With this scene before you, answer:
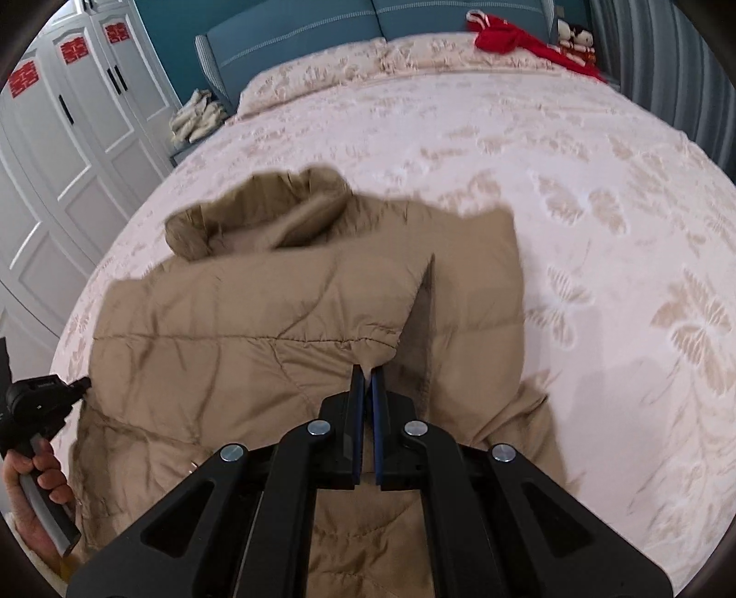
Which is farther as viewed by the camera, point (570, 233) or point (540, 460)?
point (570, 233)

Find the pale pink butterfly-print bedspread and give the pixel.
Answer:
[574,152]

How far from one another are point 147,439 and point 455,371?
23.7 centimetres

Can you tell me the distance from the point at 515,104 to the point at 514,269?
1.786 feet

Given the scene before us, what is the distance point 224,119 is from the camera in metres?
1.240

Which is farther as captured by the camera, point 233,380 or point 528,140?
point 528,140

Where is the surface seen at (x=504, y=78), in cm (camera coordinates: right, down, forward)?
(43.8, -70.2, 61.9)

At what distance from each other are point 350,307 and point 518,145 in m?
0.371

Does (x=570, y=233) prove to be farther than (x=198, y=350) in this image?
Yes

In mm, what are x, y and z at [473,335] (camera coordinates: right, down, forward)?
(56, 19, 143)

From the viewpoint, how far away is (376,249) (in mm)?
174

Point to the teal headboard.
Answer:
(321,32)

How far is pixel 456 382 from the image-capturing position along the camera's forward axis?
0.133 metres

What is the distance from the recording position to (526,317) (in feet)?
0.584

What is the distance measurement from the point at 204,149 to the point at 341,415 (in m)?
1.133

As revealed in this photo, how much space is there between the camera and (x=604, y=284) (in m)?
0.172

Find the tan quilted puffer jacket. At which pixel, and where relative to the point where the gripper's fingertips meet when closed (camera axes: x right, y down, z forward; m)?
[258,322], offset (-0.063, -0.023, 0.023)

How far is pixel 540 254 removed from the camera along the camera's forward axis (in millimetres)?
206

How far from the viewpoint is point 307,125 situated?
0.584 metres

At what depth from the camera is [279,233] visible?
0.217m
